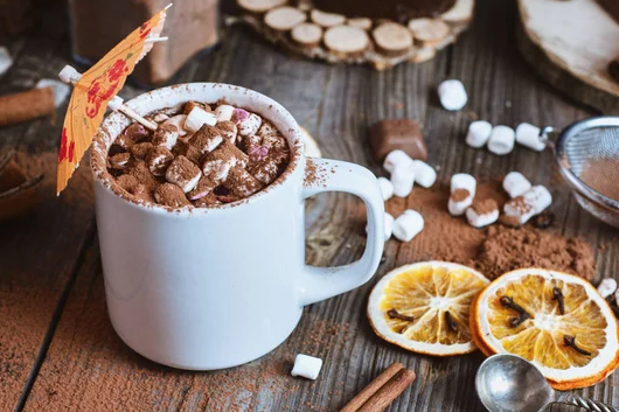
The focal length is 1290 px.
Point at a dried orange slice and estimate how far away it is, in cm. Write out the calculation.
Pixel: (426, 307)
Edge pixels: (368, 314), (487, 284)
Size in pixels = √((487 - 368)² + (314 - 284)²) = 123 px
True size ≈ 5.5 cm
Distance from the camera = focal length × true size / size in pixels = 1290 × 5.5 / 123 = 57.7 cm
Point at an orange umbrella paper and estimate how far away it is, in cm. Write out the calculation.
Pixel: (102, 93)
Edge pixels: (57, 194), (169, 5)
Size in pixels = √((169 - 57)² + (194 - 5)²) = 220 px
True size ≈ 8.4 cm
Distance from the camera = focal length × true size / size in pixels = 1290 × 8.4 / 220 = 49.3 cm
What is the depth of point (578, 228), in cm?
63.4
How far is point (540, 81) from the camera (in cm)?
73.9
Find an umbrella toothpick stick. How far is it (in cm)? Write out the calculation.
Pixel: (112, 103)
Edge pixels: (62, 69), (157, 127)
Size in pixels = √((157 - 62)² + (127 - 69)²) = 111 px
True size ≈ 4.3 cm
Distance from the camera = focal length × true size / size in pixels = 1290 × 4.3 / 111 = 50.0 cm
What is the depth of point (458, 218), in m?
0.637
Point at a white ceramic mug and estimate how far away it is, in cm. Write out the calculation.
Pixel: (222, 249)
Edge pixels: (108, 302), (374, 179)
Size in pixels = √((374 - 108)² + (302 - 179)²) = 293 px
True size ≈ 11.9 cm
Distance from the camera = focal length × true size / size in pixels = 1290 × 11.9 / 293 = 52.4 cm
